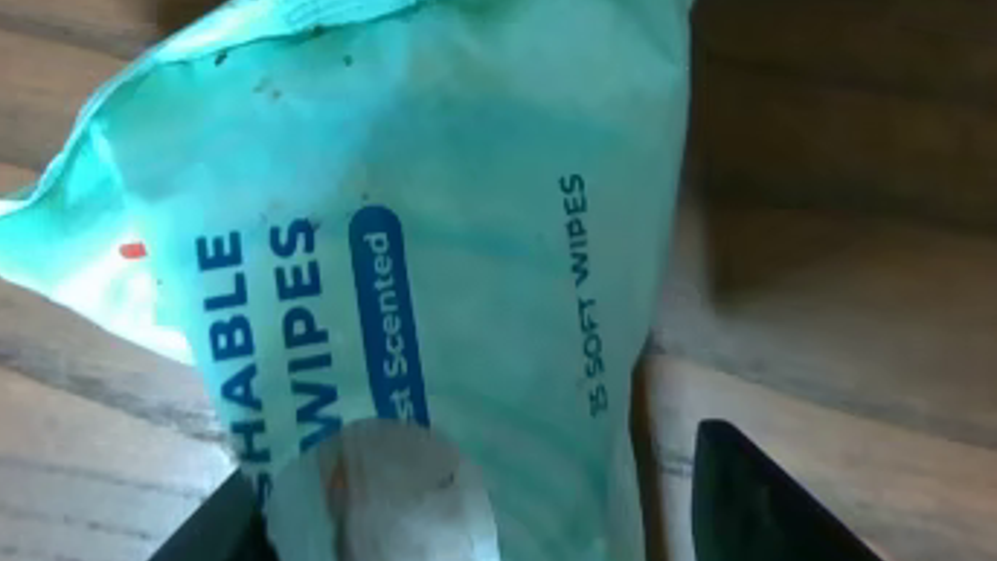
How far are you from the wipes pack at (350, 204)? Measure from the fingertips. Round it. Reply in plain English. Measured at the fingertips, my distance to the wipes pack at (350, 204) is 0.04 meters.
